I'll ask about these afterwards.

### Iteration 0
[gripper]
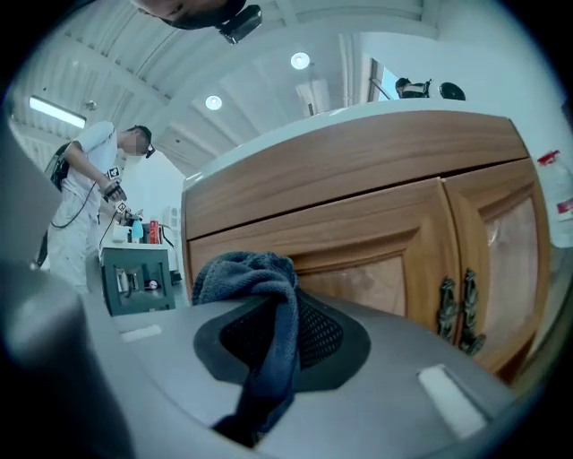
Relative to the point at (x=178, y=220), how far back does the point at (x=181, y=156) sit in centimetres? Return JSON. {"estimate_cm": 262}
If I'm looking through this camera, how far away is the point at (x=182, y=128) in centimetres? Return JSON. {"estimate_cm": 429}
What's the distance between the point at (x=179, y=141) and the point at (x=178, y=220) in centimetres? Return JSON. {"estimate_cm": 482}
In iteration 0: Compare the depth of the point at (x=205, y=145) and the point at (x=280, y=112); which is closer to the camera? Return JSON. {"estimate": "point at (x=280, y=112)"}
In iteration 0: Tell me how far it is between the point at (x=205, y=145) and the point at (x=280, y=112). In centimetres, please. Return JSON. {"estimate_cm": 415}

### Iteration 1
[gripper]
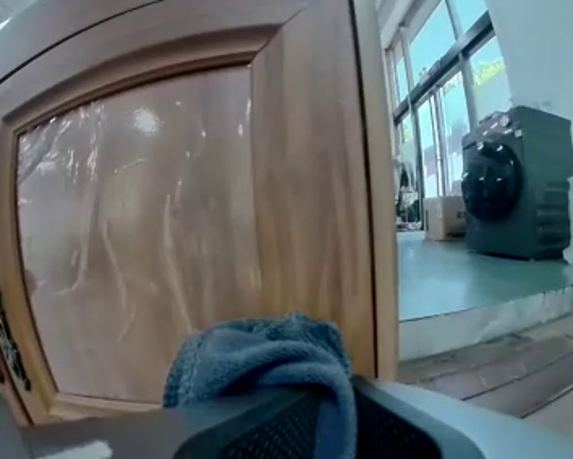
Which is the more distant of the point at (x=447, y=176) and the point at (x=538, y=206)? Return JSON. {"estimate": "point at (x=447, y=176)"}
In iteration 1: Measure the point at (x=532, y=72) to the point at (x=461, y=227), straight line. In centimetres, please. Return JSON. {"estimate_cm": 169}
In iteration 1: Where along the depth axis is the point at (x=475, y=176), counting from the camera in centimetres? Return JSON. {"estimate_cm": 131}
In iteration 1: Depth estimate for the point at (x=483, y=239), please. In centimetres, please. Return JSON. {"estimate_cm": 128}
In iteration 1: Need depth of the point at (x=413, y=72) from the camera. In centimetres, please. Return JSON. {"estimate_cm": 413}
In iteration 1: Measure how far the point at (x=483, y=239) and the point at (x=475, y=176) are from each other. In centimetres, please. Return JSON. {"estimate_cm": 43}
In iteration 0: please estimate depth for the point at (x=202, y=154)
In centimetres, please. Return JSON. {"estimate_cm": 636}
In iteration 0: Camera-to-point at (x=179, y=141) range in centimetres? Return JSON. {"estimate_cm": 490}
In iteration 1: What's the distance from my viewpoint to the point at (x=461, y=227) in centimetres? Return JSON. {"estimate_cm": 216}
